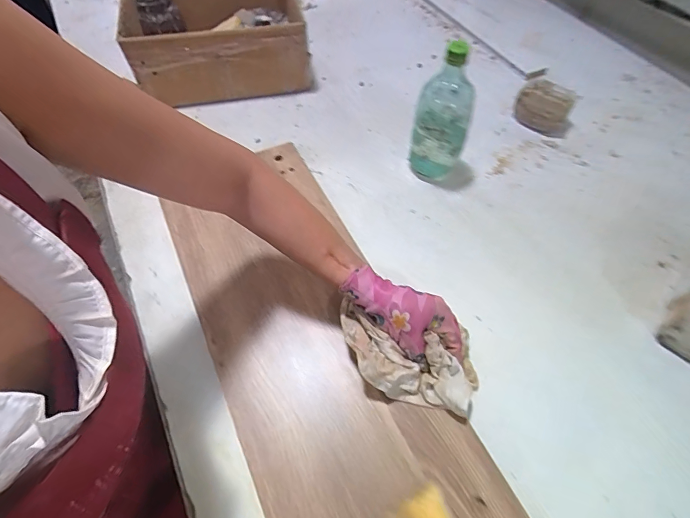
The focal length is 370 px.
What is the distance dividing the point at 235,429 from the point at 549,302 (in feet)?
1.420

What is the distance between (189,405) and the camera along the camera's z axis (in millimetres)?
439

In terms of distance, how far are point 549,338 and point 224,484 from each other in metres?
0.423

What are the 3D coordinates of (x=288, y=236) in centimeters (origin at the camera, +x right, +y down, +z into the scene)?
(-5.9, -2.3, 39.8)

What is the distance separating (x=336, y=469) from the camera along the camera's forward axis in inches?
15.15

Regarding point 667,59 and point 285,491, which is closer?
point 285,491

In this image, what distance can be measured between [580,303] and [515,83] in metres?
0.522

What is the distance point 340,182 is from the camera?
641 mm

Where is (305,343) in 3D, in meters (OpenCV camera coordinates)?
(-0.049, 0.107, 0.465)

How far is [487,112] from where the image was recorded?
29.96 inches

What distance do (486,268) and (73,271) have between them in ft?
1.557

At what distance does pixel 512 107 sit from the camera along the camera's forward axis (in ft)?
2.392

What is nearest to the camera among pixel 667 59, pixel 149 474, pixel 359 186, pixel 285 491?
pixel 285 491

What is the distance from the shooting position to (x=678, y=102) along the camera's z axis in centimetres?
71.4

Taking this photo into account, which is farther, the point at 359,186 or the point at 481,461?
the point at 359,186

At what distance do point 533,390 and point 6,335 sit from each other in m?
0.481

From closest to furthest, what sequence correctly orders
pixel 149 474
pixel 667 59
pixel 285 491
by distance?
pixel 285 491 → pixel 149 474 → pixel 667 59

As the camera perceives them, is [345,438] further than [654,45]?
No

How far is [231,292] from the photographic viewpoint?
1.659 feet

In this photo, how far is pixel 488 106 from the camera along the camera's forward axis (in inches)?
30.23

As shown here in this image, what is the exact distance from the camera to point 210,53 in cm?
68.7

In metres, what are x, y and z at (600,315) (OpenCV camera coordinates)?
(0.348, 0.078, 0.480)

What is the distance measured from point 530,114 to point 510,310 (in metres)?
0.408
